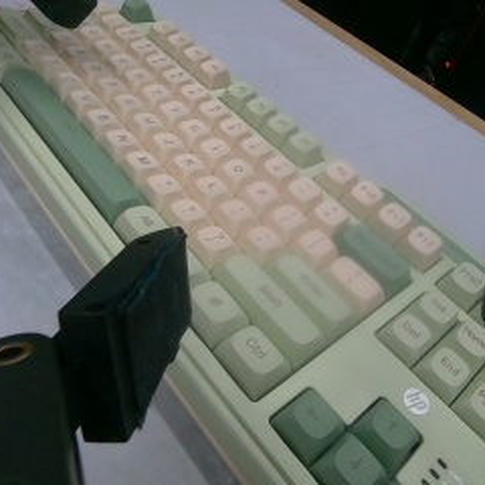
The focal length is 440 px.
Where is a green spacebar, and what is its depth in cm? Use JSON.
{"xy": [114, 197], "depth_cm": 18.2}
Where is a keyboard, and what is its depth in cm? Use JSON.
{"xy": [346, 378], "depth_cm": 15.9}
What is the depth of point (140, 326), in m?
0.072
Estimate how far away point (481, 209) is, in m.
0.329
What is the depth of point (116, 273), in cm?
7.7
